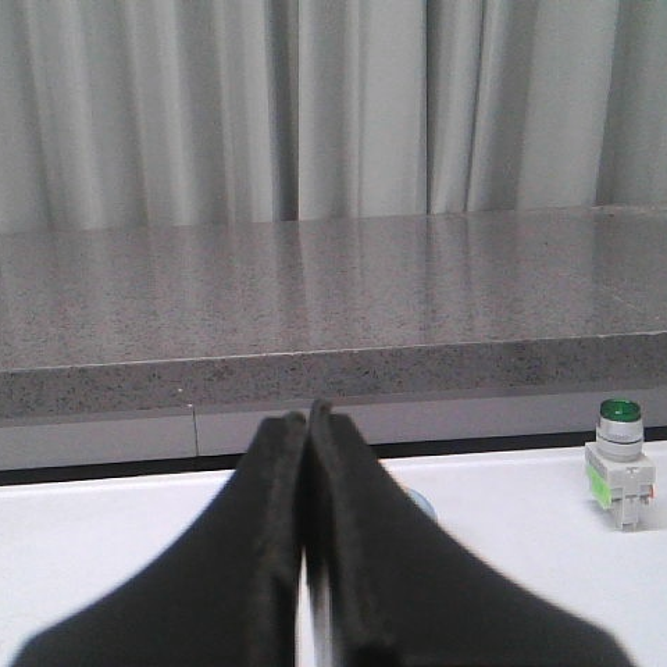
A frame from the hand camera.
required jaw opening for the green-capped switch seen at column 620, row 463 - 0.04 metres.
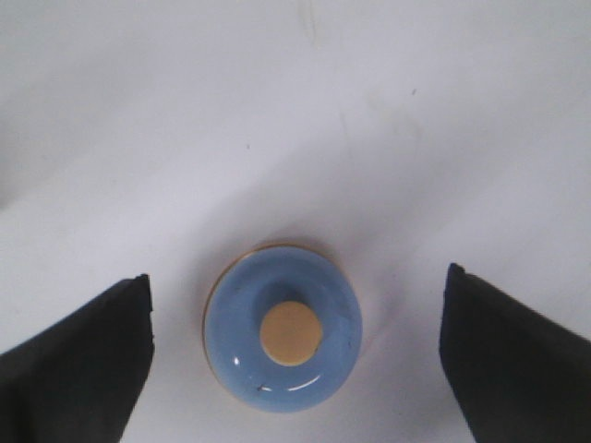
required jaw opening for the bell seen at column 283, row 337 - 0.06 metres.
